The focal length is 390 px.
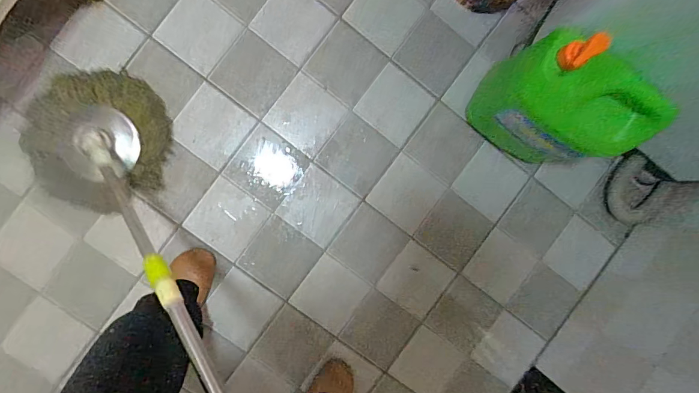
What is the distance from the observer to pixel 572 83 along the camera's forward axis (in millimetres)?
666

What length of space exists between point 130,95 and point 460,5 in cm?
79.1

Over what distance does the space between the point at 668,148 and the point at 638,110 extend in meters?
0.429

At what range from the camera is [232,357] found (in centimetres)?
86.4

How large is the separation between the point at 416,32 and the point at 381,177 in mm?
350

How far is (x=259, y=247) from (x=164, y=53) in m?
0.478

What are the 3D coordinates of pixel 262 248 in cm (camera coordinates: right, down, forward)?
(-19.9, 11.9, 88.8)

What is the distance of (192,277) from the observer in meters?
0.863

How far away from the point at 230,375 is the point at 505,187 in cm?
77.8

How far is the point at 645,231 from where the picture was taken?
924 millimetres

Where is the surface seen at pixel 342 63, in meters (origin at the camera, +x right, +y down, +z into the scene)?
(-0.016, -0.312, 0.906)

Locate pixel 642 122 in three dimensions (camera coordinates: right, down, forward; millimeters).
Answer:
(492, -123, 648)

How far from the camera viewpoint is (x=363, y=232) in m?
0.917

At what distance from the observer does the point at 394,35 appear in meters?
0.910

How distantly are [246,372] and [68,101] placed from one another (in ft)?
2.275

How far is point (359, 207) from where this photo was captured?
35.99 inches

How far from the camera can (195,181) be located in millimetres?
869

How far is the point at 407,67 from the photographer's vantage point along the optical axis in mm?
927
